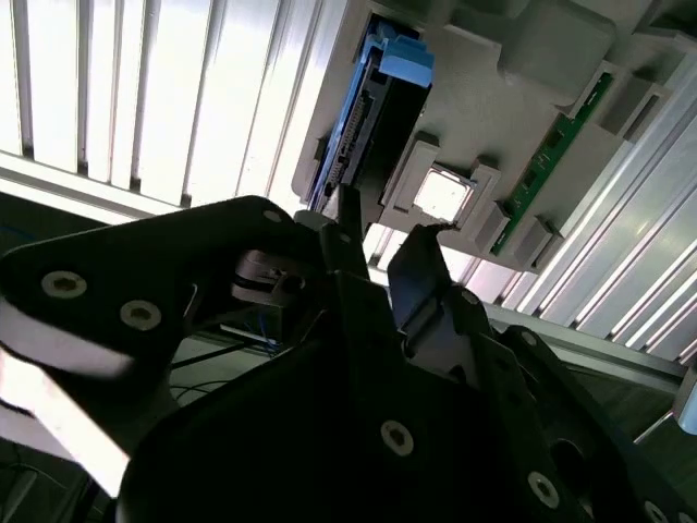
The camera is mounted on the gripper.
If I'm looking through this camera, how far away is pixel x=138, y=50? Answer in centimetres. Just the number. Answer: 27.9
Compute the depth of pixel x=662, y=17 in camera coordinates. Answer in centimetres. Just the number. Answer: 25.3
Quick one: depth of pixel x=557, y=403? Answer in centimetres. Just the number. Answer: 10.3
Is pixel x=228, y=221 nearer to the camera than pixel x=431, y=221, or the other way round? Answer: pixel x=228, y=221
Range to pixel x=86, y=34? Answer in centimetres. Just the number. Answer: 27.5
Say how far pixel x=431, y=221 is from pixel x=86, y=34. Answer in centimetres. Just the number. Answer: 26.6
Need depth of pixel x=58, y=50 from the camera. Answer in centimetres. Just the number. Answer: 28.0
